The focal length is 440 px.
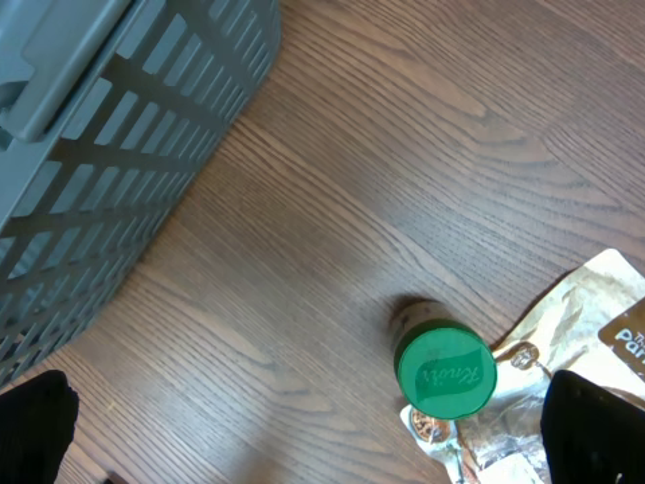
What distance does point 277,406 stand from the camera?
15.83 inches

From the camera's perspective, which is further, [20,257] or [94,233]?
[94,233]

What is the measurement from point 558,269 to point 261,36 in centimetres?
29.8

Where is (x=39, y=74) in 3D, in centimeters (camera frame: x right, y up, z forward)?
(-8.7, 5.2, 12.7)

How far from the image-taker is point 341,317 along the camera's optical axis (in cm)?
39.1

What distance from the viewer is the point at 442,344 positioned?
0.30 m

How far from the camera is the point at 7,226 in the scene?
0.500ft

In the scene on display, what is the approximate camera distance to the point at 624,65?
1.188 ft

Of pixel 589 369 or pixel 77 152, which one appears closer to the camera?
pixel 77 152

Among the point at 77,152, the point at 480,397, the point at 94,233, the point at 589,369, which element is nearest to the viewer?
the point at 77,152

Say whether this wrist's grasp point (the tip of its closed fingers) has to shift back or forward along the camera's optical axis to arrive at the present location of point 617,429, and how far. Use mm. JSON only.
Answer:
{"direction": "back", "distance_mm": 25}

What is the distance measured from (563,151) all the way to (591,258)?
9.1 cm

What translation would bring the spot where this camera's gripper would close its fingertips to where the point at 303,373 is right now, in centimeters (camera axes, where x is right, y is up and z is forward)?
(-1.0, -8.6, 30.3)

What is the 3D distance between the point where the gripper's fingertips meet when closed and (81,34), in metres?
0.12

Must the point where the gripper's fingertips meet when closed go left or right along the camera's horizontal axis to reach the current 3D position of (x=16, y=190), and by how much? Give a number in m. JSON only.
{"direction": "left", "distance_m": 0.092}

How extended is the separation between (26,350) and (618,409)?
0.963ft

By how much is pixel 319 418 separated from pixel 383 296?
12.8 centimetres

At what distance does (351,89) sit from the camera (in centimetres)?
37.7

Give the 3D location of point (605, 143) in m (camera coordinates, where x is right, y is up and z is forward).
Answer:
(0.227, 0.079, 0.367)

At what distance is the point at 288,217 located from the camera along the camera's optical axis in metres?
0.39

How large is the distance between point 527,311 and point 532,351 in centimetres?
3.5

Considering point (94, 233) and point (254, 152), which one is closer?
point (94, 233)

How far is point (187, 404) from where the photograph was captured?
0.41m

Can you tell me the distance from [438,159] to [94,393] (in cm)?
39.2

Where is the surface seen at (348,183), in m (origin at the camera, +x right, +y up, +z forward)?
(0.022, 0.051, 0.382)

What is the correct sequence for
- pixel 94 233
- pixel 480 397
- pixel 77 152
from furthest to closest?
pixel 480 397, pixel 94 233, pixel 77 152

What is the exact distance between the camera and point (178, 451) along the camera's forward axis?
16.24 inches
